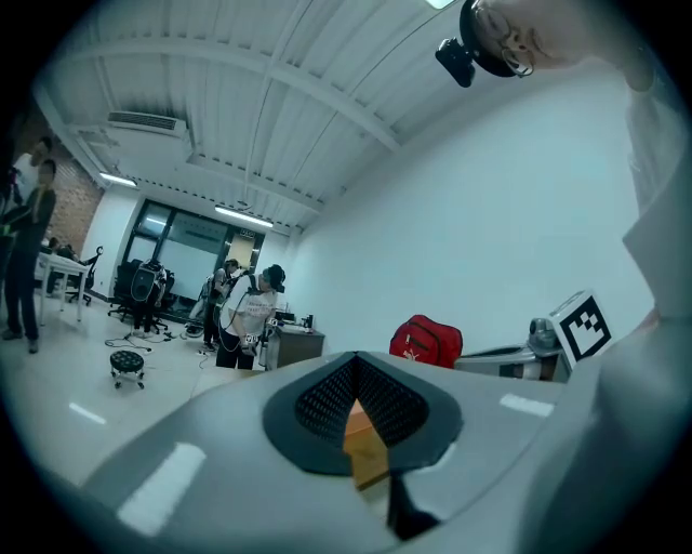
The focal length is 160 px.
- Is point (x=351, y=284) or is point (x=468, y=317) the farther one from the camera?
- Point (x=351, y=284), I'd say.
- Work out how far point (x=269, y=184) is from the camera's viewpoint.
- It's roughly 7.8 ft from the lens.
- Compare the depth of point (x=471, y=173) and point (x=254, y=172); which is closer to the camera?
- It looks like point (x=471, y=173) is nearer.
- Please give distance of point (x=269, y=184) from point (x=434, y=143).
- I get 8.1 ft.
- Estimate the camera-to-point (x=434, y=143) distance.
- Somewhere near 3.5 ft.
